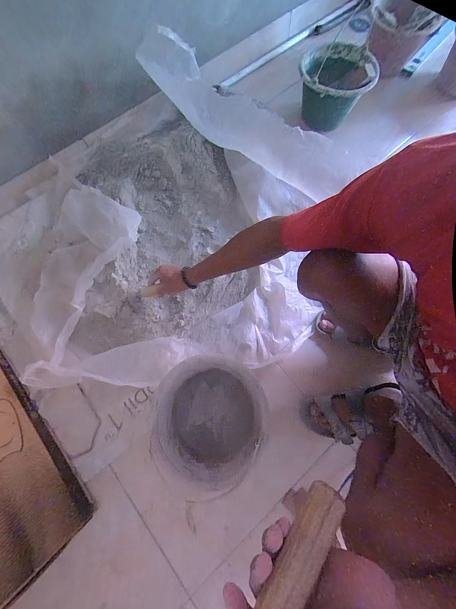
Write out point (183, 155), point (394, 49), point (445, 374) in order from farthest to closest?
point (394, 49)
point (183, 155)
point (445, 374)

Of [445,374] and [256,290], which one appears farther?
[256,290]

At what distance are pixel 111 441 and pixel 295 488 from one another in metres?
0.476

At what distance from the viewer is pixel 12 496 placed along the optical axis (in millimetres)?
431

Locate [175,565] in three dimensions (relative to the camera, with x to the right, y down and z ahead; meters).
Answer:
(-0.118, 0.587, 0.529)

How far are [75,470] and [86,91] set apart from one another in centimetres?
110.6

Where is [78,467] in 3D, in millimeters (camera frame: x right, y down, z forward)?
(-368, 400, 578)

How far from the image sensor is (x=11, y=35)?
0.595 metres

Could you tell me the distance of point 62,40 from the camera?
24.24 inches

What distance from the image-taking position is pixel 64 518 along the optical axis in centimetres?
48.1

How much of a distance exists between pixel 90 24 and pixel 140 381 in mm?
884

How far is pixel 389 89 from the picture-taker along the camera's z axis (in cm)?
91.1

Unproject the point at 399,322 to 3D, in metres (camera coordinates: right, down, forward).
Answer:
(0.306, 0.033, 0.418)

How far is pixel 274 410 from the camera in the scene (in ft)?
2.056

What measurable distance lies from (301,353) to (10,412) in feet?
2.384

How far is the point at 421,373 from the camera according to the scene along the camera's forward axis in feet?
1.332

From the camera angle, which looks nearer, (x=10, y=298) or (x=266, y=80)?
(x=10, y=298)

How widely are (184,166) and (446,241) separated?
0.703 meters

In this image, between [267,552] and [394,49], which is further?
[394,49]

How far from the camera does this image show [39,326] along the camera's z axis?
2.089 ft

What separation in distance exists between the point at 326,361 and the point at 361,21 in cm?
145.8

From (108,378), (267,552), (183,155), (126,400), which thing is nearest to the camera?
(267,552)

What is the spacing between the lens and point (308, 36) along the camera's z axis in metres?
0.976
